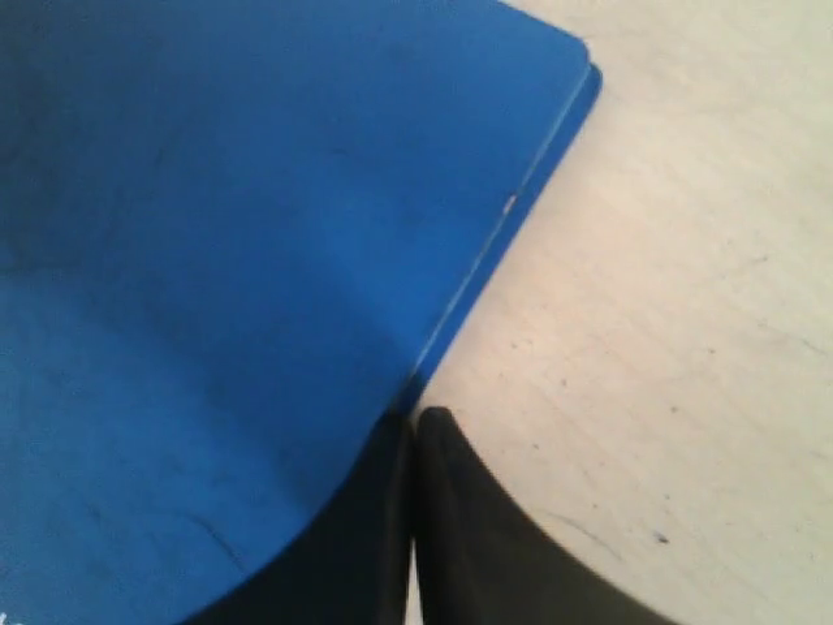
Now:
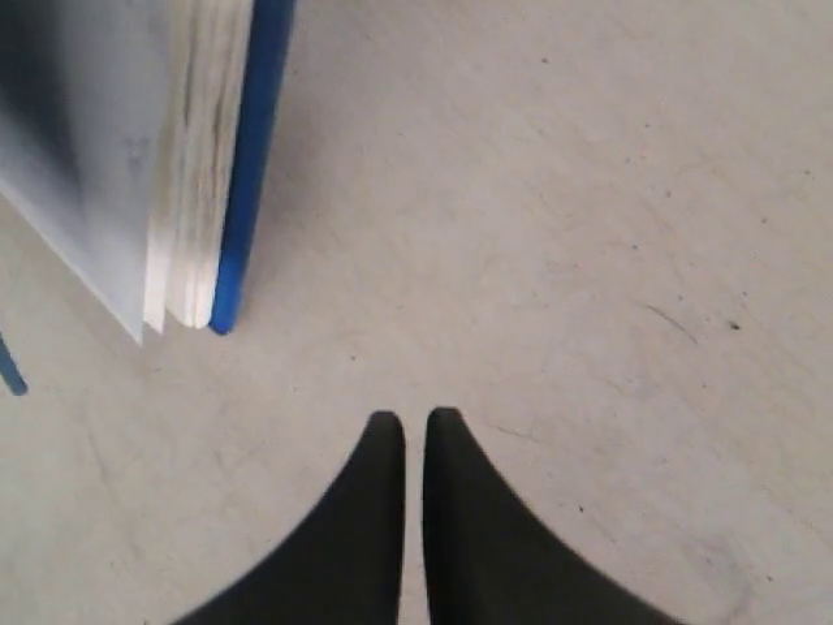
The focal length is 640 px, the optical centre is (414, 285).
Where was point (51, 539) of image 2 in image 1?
out of view
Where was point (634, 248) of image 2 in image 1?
[536, 447]
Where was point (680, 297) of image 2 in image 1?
[595, 504]
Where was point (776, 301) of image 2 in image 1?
[704, 505]
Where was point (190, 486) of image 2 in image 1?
out of view
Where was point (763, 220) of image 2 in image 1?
[673, 409]
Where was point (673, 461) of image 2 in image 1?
out of view
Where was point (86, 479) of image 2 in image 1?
out of view
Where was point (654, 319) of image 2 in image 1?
[569, 533]
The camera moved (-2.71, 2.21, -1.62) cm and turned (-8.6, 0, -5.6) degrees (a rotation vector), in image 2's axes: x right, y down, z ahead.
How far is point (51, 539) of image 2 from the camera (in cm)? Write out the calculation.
Same point in image 1: out of view, so can't triangulate
Depth by eye ~ 19.6 cm
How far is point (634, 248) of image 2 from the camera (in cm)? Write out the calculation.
Same point in image 1: (536, 447)
Lens distortion: small
Without the rotation = (536, 447) rotated by (8.6, 0, 5.6) degrees = (521, 359)
Parallax in x = 521 - 634 = -113 px
Pixels from centre = 521 - 414 = 107 px
Depth = (focal length * move right - pixels from centre * move ahead) / parallax = (640 * (-2.71) - 107 * (-1.62)) / (-113) = (-1734.4 - (-173.34)) / (-113) = -1561.06 / (-113) = 13.8 cm
